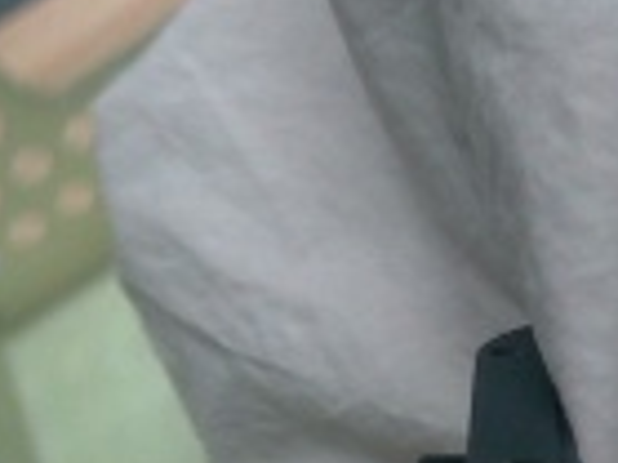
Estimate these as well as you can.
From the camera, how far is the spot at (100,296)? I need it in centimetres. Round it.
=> I'd say 28 centimetres.
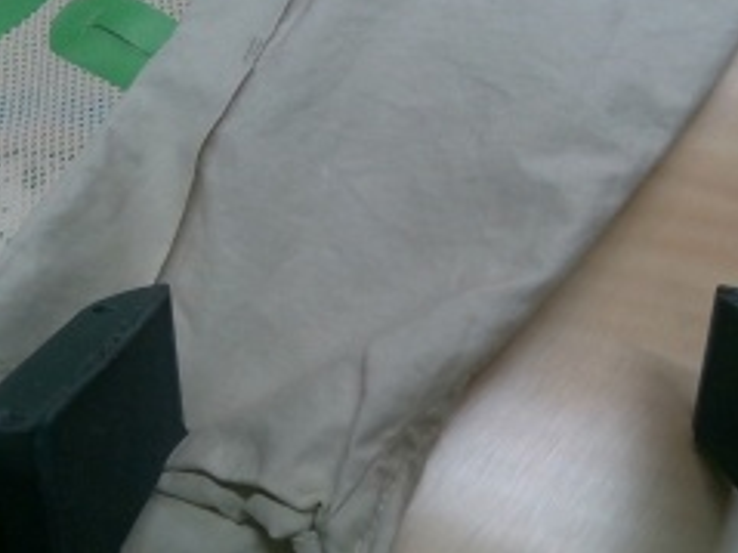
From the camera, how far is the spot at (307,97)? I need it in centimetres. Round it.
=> I'd say 12 centimetres.
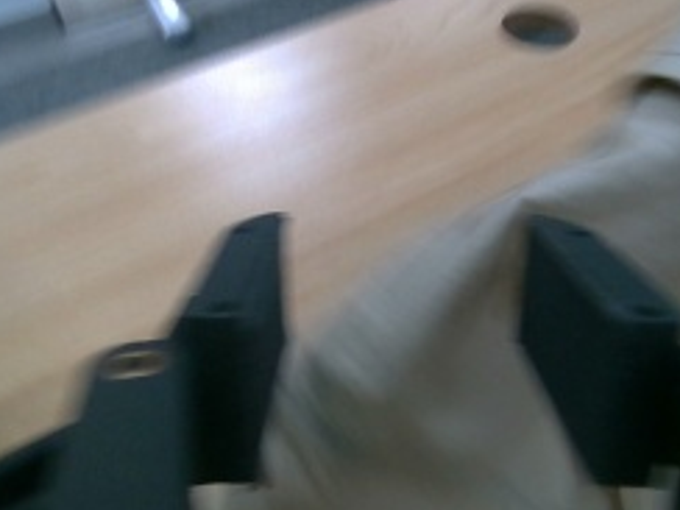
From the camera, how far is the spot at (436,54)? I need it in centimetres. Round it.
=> I'd say 37 centimetres.
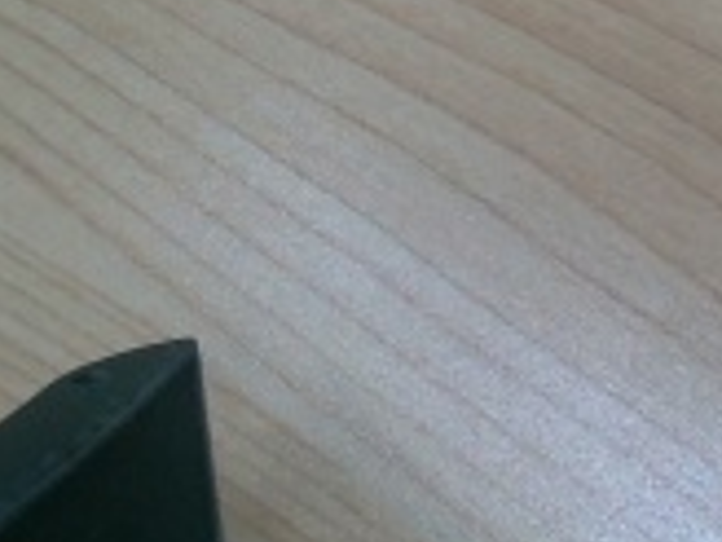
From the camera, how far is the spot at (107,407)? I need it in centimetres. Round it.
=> I'd say 8 centimetres.
